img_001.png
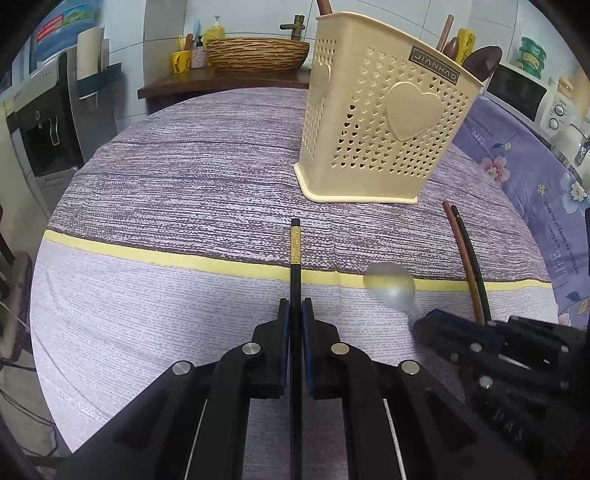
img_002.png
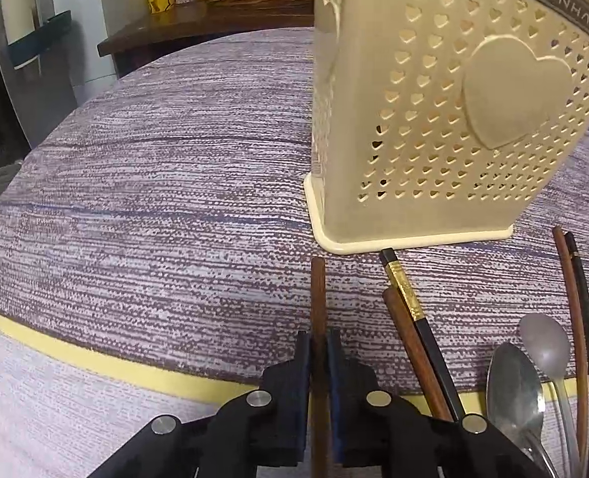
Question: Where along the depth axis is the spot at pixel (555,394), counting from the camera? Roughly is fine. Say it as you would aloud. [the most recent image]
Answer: ten centimetres

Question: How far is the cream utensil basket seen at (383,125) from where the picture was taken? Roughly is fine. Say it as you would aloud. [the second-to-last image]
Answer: fourteen centimetres

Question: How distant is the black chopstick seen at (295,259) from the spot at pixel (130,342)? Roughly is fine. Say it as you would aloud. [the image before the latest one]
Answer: twelve centimetres

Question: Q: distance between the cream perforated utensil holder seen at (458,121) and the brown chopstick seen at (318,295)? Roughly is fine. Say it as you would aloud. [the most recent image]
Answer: ten centimetres

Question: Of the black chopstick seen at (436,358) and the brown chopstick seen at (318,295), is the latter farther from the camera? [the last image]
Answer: yes

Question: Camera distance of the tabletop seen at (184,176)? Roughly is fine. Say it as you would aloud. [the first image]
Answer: nineteen centimetres

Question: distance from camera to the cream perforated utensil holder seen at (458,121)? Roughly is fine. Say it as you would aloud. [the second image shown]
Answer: nine centimetres

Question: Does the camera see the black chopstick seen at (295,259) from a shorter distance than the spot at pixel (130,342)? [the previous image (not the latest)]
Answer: no

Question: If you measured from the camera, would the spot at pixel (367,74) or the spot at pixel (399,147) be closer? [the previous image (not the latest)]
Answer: the spot at pixel (367,74)

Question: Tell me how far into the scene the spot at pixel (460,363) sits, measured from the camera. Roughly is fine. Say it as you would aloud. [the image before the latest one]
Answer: eight centimetres

